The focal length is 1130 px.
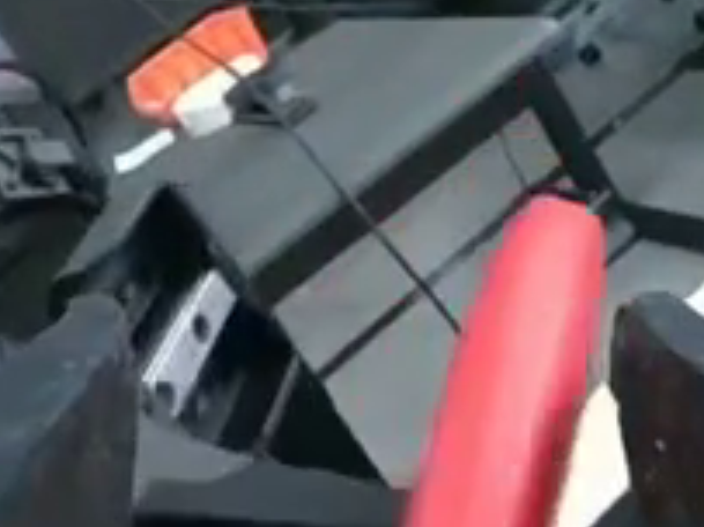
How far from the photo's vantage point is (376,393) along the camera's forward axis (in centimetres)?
265.0

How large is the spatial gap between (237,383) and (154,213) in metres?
0.042

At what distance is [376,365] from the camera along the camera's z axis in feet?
9.021

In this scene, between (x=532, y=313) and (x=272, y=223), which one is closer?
(x=532, y=313)

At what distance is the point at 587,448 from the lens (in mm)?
801

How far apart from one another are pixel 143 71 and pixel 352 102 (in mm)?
467

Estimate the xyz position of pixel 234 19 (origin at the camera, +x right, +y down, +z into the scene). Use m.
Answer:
(-0.150, -0.311, 1.395)

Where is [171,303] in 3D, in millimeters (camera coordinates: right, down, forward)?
(-39, 8, 239)

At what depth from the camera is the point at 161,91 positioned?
1376 mm

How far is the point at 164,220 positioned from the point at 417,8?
2.455 metres

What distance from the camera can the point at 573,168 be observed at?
261.3cm

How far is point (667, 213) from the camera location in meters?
2.490

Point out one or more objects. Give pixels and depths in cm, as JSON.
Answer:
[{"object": "red handle", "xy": [508, 431], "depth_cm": 11.2}]

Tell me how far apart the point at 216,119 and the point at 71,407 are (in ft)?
3.913

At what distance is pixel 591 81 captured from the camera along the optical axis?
3360mm

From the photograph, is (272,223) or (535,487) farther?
(272,223)

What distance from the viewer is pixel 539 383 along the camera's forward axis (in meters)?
0.116
